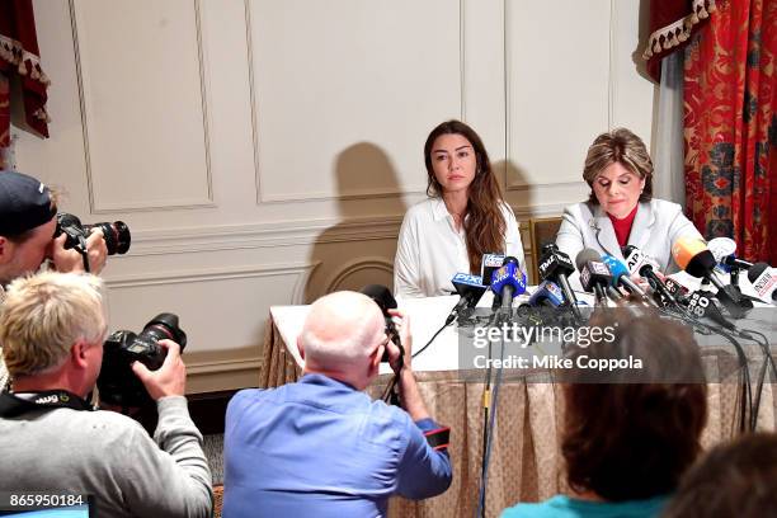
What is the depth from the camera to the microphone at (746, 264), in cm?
237.3
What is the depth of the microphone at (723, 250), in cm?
248.0
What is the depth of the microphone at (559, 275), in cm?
222.5
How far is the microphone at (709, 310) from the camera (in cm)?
220.5
